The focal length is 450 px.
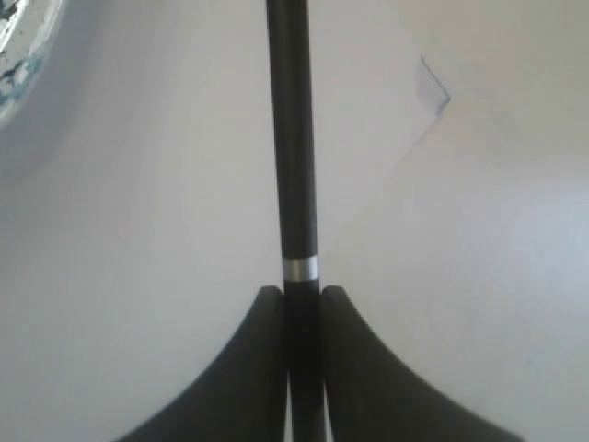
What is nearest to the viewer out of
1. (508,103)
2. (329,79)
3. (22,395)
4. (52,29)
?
(52,29)

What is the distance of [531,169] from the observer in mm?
315

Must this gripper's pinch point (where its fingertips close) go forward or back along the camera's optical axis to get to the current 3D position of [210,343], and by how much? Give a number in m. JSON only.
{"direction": "forward", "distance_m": 0.106}

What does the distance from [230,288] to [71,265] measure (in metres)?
0.07

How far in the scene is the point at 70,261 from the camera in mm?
200

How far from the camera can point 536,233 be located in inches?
12.55

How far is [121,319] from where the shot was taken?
20.9 centimetres

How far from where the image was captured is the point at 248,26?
0.750 feet

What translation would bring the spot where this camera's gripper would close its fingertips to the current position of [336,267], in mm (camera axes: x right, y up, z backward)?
(22, -3, -134)

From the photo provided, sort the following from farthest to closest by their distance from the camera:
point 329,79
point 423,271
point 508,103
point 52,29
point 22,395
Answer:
1. point 508,103
2. point 423,271
3. point 329,79
4. point 22,395
5. point 52,29

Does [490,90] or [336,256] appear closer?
[336,256]

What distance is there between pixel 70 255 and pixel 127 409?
7.6 centimetres

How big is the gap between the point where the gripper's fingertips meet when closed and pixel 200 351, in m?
0.12

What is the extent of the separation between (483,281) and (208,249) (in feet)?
0.61

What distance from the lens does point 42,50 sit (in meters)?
0.17

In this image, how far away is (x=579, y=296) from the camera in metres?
0.34

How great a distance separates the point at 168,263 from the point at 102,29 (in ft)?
0.36

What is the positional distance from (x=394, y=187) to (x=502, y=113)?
9.9 cm

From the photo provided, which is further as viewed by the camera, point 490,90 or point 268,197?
point 490,90

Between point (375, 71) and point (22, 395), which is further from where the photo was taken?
point (375, 71)

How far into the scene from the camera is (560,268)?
13.02 inches

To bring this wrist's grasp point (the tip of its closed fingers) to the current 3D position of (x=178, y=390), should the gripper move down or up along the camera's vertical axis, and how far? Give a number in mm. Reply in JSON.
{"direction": "down", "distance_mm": 58}

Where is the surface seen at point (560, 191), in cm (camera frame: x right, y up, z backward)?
(19.1, 0.7, -32.8)

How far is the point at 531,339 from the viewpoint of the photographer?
0.32 meters

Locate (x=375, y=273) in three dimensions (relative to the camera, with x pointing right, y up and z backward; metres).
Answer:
(0.047, -0.042, -0.265)

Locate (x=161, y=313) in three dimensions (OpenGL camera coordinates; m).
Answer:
(-0.063, -0.053, -0.216)

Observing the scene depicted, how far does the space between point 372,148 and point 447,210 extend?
0.07 meters
